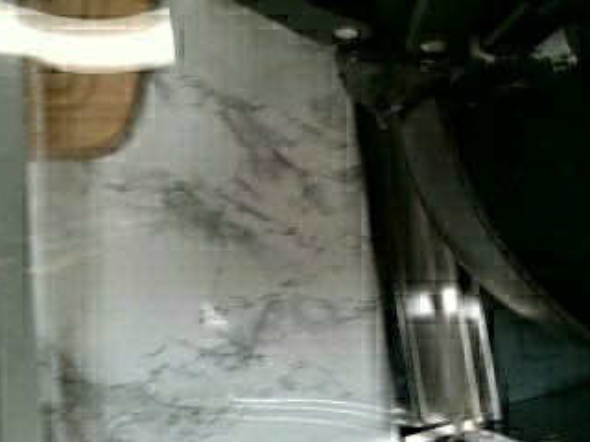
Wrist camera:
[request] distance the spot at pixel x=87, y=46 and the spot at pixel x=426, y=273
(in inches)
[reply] roughly 6.5 inches
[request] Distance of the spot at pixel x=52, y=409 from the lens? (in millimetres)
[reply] That's 225 millimetres.
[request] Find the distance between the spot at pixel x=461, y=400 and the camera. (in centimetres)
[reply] The spot at pixel x=461, y=400 sits about 22.9 centimetres away.
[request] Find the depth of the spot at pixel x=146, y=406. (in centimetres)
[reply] It's roughly 23.5 centimetres from the lens.
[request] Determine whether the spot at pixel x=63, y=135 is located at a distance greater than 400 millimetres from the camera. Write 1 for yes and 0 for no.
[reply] 0
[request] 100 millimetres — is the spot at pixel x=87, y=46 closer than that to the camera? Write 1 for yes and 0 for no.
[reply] 0
